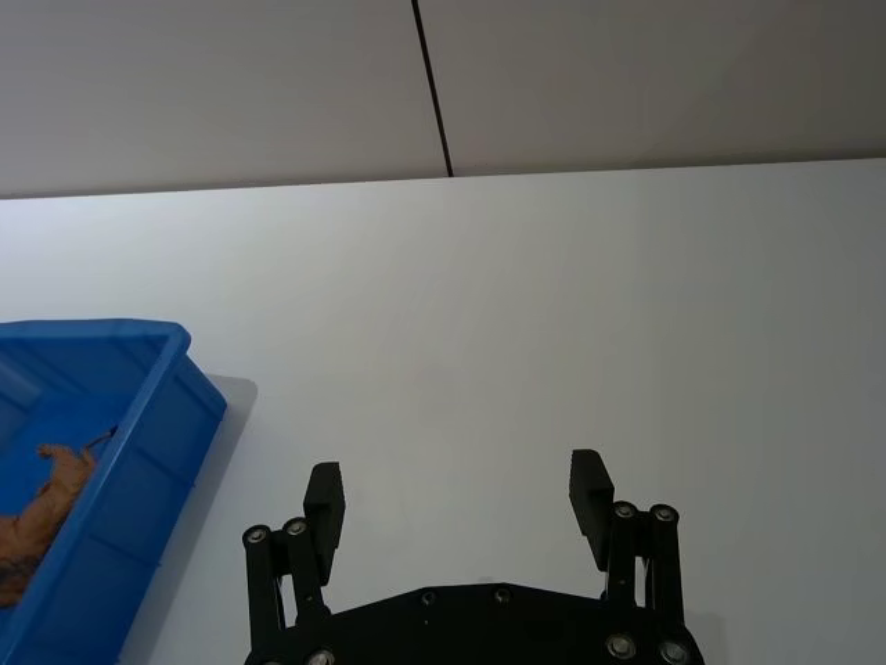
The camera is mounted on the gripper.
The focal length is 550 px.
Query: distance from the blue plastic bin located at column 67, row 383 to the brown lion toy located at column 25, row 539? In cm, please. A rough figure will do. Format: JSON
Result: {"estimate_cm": 13}
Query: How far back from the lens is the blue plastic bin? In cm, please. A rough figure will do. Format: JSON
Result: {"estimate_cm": 39}
